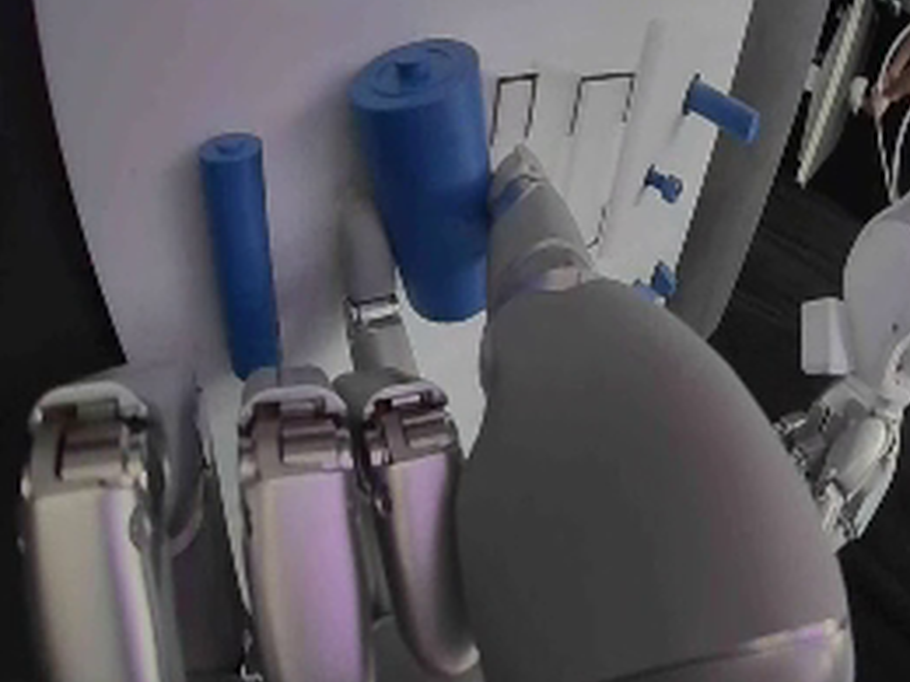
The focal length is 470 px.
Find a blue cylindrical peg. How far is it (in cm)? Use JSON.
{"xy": [421, 176], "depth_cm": 11.2}
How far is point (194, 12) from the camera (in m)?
0.077
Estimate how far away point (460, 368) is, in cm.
20.4
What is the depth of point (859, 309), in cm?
28.8
